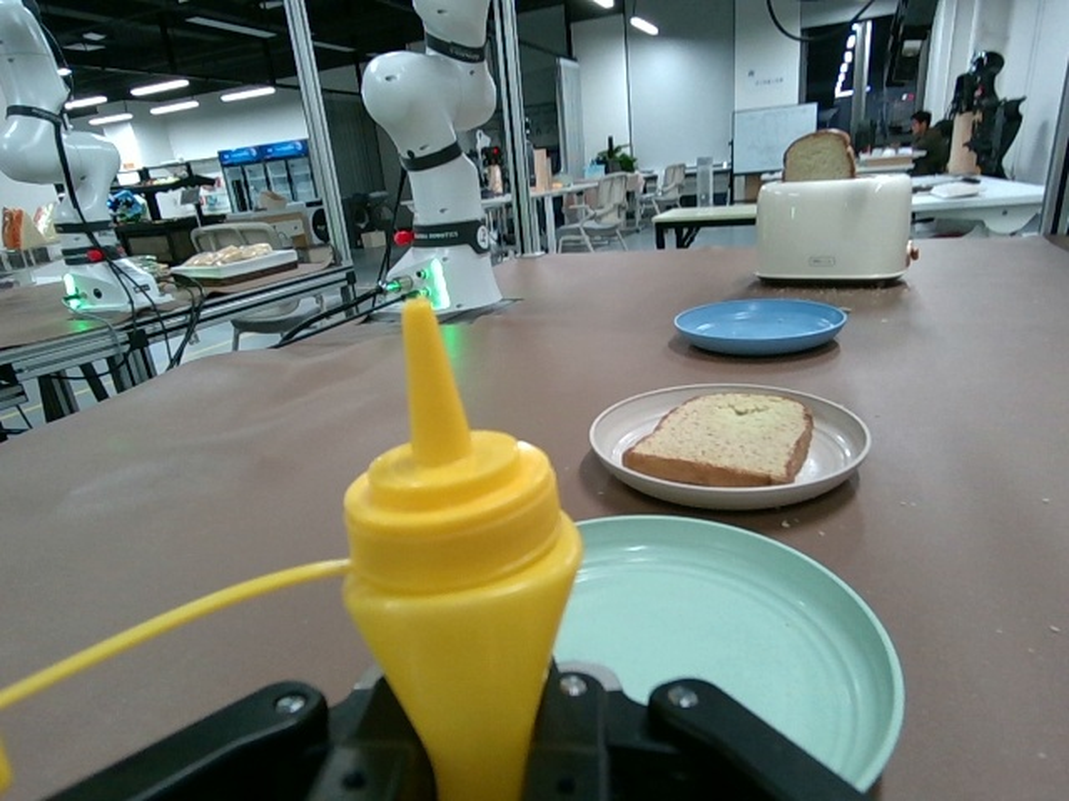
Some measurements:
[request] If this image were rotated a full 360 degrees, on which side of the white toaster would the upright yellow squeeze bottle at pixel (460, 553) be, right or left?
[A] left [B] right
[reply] [A] left
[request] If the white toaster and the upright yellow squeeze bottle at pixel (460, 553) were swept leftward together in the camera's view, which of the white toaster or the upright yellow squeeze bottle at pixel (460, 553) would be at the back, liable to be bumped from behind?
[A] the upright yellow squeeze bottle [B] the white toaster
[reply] [B] the white toaster
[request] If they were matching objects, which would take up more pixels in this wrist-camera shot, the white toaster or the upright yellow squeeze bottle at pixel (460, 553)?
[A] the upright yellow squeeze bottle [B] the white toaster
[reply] [A] the upright yellow squeeze bottle
